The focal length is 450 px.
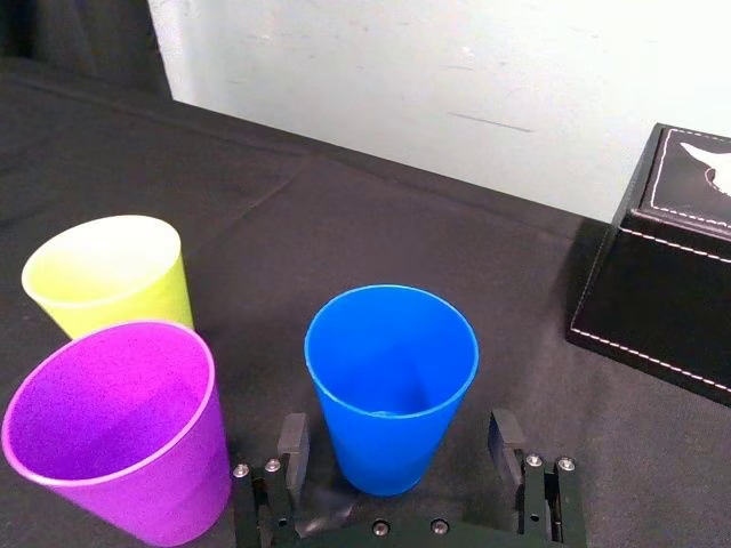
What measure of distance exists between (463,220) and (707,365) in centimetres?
19.2

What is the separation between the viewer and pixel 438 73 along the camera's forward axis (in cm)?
62.7

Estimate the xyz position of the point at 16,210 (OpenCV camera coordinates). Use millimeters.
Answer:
(-289, -58, 365)

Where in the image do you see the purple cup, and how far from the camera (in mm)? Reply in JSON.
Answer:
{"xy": [118, 426], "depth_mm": 189}

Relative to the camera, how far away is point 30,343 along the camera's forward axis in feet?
0.866

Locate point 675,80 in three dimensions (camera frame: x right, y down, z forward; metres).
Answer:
(0.338, -0.222, 0.493)

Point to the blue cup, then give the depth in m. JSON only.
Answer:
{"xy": [391, 387], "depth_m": 0.225}

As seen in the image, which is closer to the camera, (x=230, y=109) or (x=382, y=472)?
(x=382, y=472)

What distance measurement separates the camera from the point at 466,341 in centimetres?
17.1

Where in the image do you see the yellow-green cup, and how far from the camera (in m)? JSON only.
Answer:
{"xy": [106, 273], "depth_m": 0.228}

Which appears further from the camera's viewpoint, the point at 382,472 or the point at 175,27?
the point at 175,27

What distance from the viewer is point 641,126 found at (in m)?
0.535

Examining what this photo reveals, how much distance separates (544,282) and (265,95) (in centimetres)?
67.6

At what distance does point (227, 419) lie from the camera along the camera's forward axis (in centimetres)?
23.0

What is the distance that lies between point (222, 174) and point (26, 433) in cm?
31.2

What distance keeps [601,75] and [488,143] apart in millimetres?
164

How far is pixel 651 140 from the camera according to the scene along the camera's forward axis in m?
0.273

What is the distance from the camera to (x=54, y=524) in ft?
0.629

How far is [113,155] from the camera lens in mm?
439

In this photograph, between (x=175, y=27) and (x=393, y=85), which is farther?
(x=175, y=27)
